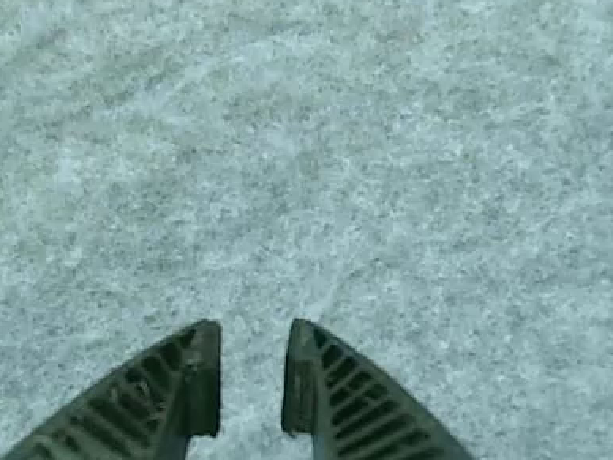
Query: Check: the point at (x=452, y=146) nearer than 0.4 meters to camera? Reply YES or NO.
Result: YES.
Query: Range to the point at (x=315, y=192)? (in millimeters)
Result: It's roughly 161 millimeters from the lens.
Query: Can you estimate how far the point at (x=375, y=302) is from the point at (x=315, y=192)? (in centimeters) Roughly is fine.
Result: Somewhere around 3 centimeters.
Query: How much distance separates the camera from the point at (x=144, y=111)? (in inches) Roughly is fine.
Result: About 6 inches from the camera.
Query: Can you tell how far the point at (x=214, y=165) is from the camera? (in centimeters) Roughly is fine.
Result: It's roughly 16 centimeters from the lens.
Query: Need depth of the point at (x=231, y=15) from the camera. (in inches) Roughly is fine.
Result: That's 7 inches.
